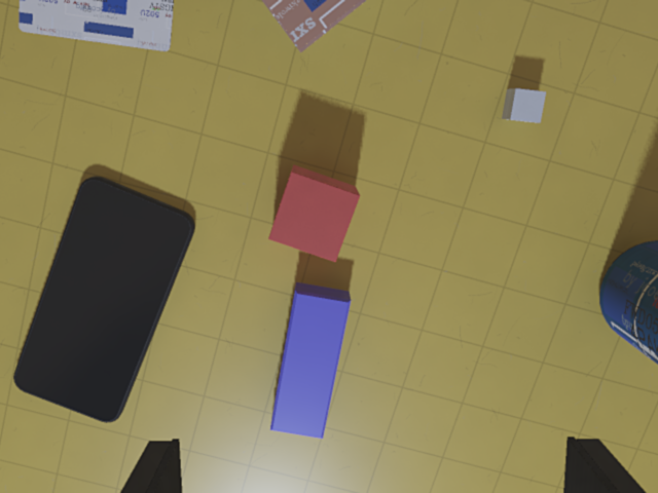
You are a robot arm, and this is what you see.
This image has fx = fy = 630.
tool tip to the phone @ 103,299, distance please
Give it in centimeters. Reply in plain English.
From the fingertips, the distance to the phone @ 103,299 comes to 31.4 centimeters.

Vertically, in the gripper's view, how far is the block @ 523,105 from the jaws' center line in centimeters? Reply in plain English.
The gripper's vertical error to the block @ 523,105, expressed in its own frame, is 7.2 centimeters up.

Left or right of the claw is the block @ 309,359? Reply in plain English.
Aligning the TCP with the block @ 309,359 requires a shift to the left.

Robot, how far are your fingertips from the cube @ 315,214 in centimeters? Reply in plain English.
Measured from the fingertips, the cube @ 315,214 is 24.6 centimeters away.

